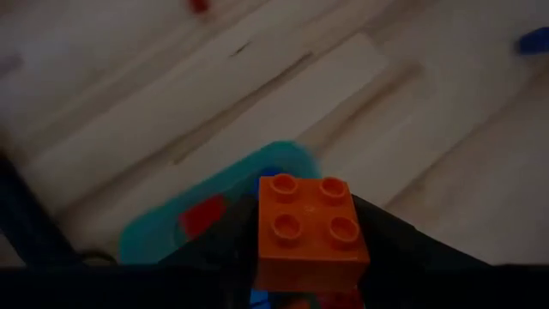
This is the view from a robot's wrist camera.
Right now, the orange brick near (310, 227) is 3 centimetres from the gripper tips.
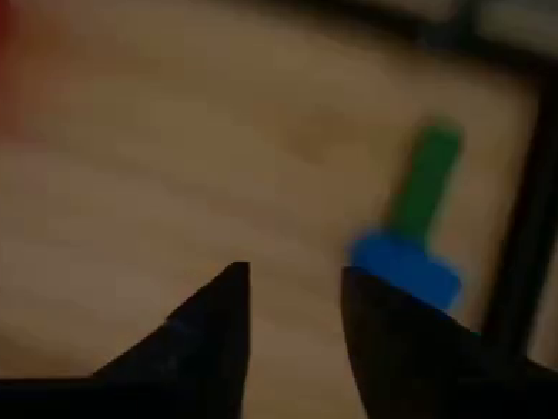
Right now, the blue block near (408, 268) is 16 centimetres from the gripper tips.
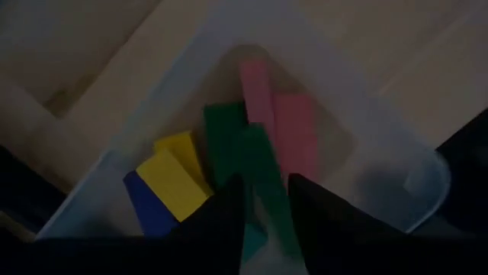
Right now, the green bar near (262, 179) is 4 centimetres from the gripper tips.
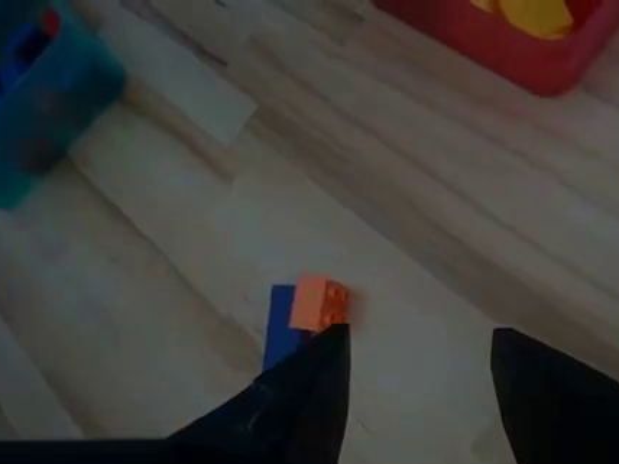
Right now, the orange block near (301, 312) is 18 centimetres from the gripper tips.
